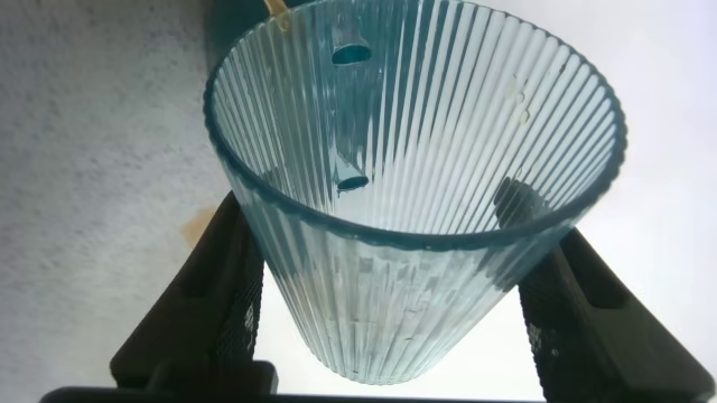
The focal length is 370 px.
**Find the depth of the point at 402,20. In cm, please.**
Close to 11.6 cm.

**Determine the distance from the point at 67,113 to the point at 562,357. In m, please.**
They're about 0.246 m apart.

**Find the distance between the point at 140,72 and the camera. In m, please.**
The camera is 0.212 m from the point at 140,72.

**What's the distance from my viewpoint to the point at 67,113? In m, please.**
Looks like 0.194 m.

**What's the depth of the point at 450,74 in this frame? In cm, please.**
About 12.1 cm from the camera.

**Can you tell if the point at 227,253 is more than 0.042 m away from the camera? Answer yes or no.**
Yes.

